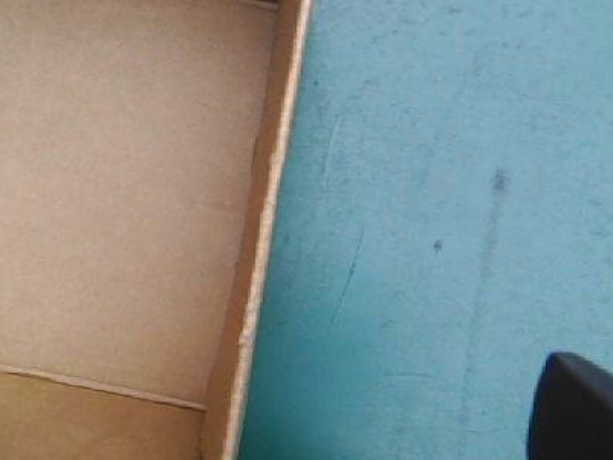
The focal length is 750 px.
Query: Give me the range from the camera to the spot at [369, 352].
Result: 319 mm, roughly.
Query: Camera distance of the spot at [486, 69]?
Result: The spot at [486, 69] sits about 333 mm away.
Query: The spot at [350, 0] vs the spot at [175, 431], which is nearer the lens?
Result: The nearer one is the spot at [175, 431].
